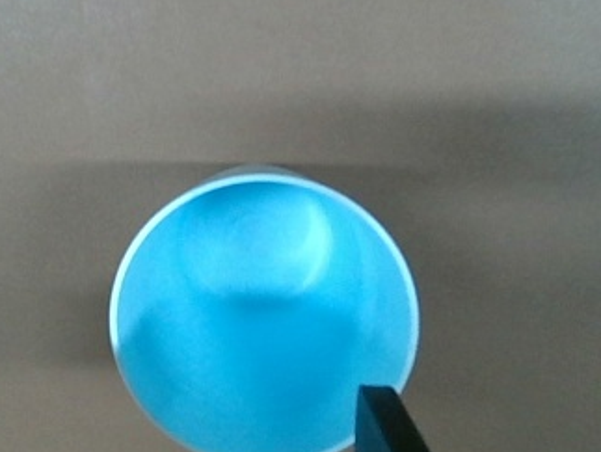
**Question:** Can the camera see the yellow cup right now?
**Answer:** No.

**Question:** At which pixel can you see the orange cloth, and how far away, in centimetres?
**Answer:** I can't find the orange cloth in this picture.

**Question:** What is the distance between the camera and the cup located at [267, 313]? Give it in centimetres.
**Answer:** 26.5cm or so.

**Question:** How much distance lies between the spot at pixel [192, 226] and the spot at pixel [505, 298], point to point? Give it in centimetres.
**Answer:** Around 11.5cm, point to point.

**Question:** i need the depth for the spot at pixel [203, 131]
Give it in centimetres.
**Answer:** Estimated at 25.3cm.

